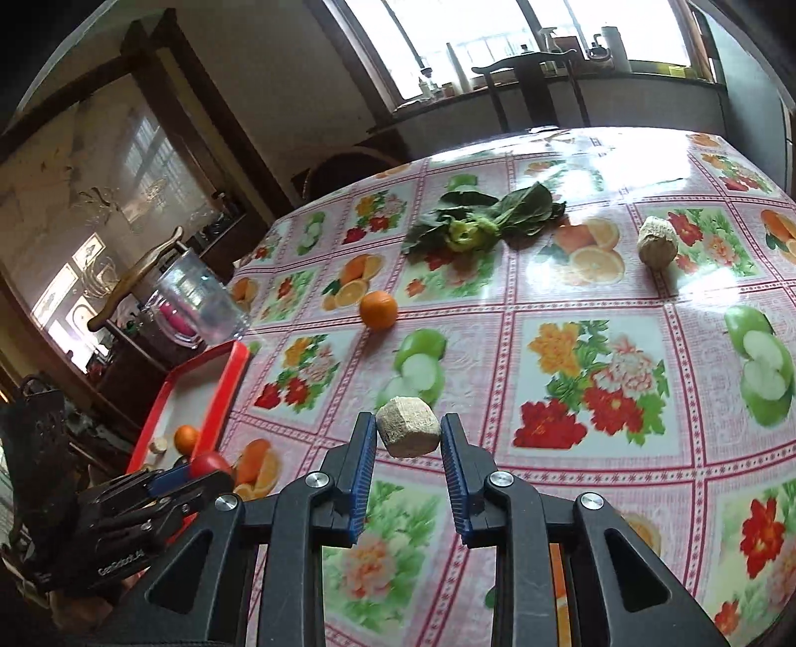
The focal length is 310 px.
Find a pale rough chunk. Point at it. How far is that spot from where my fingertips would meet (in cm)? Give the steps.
Where the fingertips would meet: at (408, 427), depth ≈ 12.9 cm
Pale rough chunk: at (407, 425), depth ≈ 11.2 cm
Forward = object depth - fingertip depth = 11.2 - 12.9 = -1.7 cm
Right of the fingertips ≈ -0.1 cm
Down from the fingertips ≈ -0.5 cm
Total distance = sqrt(forward^2 + right^2 + down^2) = sqrt((-1.7)^2 + (-0.1)^2 + (-0.5)^2) = 1.8 cm
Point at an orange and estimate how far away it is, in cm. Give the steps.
Position in the image: (377, 306)
Opposite edges: (375, 291), (381, 329)
Apparent size = sqrt((381 - 375)^2 + (329 - 291)^2) = 38 px
Real size ≈ 3.2 cm
Depth = focal length * real size / apparent size = 310 * 3.2 / 38 = 26.1 cm
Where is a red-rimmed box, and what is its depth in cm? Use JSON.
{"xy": [211, 378], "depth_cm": 35.8}
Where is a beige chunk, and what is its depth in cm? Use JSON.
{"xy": [659, 239], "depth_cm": 15.5}
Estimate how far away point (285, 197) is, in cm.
163.2
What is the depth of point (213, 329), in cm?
38.1
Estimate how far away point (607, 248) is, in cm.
20.7
